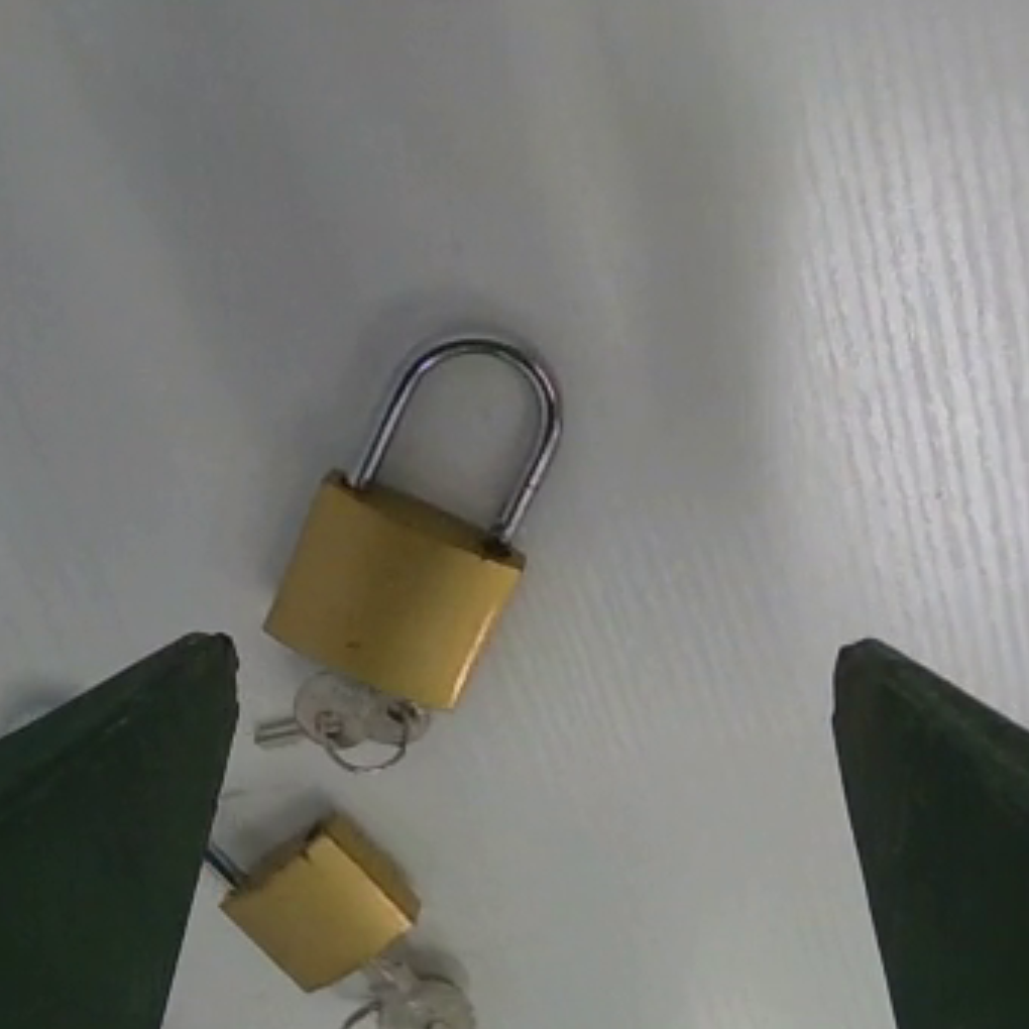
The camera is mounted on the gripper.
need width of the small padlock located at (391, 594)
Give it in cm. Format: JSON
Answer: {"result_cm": 3.2}
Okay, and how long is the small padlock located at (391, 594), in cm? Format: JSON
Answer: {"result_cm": 6.4}
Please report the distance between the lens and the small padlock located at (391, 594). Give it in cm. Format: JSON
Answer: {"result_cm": 19.9}
